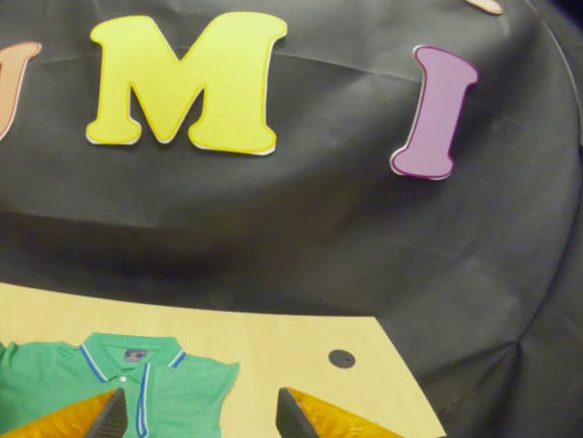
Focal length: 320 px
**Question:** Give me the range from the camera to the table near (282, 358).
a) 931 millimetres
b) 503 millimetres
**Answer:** b)

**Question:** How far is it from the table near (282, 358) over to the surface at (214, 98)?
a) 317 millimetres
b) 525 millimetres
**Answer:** b)

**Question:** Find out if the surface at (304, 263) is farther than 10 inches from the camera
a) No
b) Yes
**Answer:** b)

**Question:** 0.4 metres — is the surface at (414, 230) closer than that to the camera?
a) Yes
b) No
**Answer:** b)

